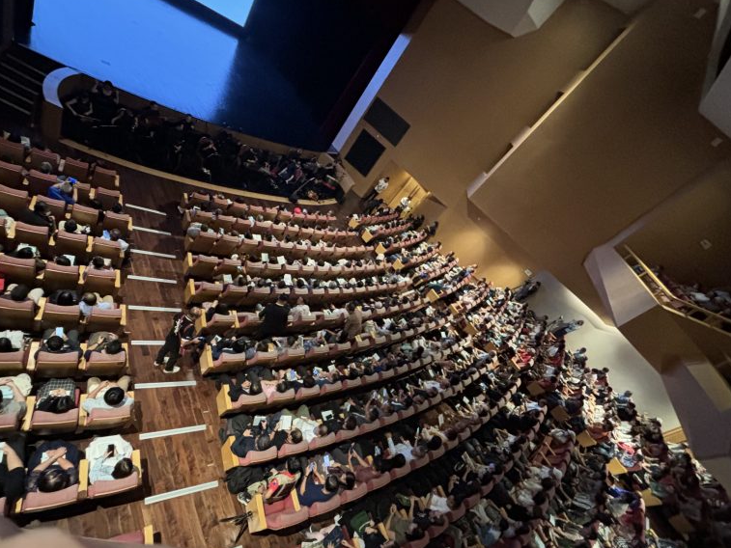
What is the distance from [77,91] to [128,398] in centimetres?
599

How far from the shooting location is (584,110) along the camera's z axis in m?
8.39

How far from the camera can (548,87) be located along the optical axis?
9.19 metres

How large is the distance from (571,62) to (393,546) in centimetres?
985

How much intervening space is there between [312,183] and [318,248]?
3.48 meters

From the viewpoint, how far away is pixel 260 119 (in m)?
10.5

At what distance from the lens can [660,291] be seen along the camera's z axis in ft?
23.4

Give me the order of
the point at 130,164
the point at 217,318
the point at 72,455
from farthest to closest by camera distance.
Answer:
the point at 130,164 > the point at 217,318 > the point at 72,455

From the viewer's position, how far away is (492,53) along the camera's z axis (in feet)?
30.4

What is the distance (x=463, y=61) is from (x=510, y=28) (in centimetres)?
119

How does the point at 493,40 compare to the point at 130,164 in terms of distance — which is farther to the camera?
the point at 493,40

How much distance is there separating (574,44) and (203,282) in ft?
29.8

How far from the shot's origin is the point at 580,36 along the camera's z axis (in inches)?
339

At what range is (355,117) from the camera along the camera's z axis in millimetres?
11341

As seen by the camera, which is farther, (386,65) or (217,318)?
(386,65)

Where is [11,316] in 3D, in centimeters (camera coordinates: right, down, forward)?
(-319, 39, 328)

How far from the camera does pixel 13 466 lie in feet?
8.24

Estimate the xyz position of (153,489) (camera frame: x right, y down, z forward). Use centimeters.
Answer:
(-188, 190, 322)

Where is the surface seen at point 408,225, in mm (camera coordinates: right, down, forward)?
(1183, -1348, 10950)

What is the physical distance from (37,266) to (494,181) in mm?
9137

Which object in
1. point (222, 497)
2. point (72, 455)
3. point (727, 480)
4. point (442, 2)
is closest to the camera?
point (72, 455)

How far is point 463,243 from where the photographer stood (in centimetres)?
1179

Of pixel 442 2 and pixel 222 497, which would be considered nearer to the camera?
pixel 222 497
